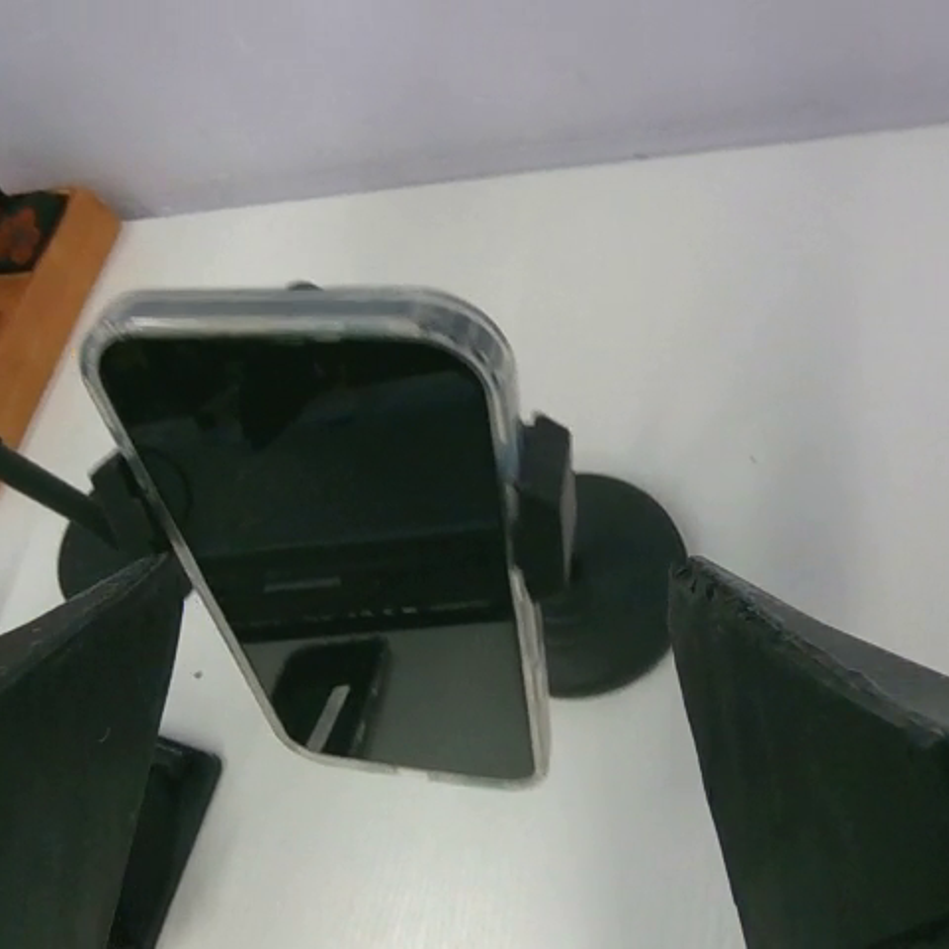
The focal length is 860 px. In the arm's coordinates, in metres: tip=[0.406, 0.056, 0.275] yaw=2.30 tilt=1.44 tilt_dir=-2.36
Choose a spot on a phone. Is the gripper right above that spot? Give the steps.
Phone: at (309, 406)
Going straight down, the gripper lands at: (488, 644)
Gap right in the image: about -0.012 m
Gap up in the image: about 0.024 m
Image right, in the arm's axes = (cos(yaw), sin(yaw)) = (cos(2.30), sin(2.30)) = (-0.666, 0.746)
Image up, in the arm's axes = (-sin(yaw), cos(yaw)) = (-0.746, -0.666)
Move = gap right * image right + gap up * image up = -0.012 * (-0.666, 0.746) + 0.024 * (-0.746, -0.666) = (-0.010, -0.025) m
Target = tip + move = (0.406, 0.056) + (-0.010, -0.025) = (0.396, 0.031) m
Distance to move = sqrt((-0.010)^2 + (-0.025)^2) = 0.027 m
Lined up (within 0.02 m)? 0.027 >= 0.02, so no
